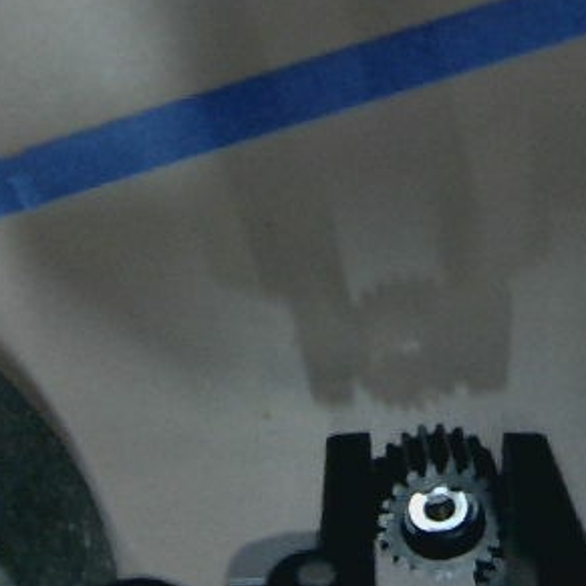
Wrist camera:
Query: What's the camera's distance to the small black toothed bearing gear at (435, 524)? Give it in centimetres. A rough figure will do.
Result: 14cm.
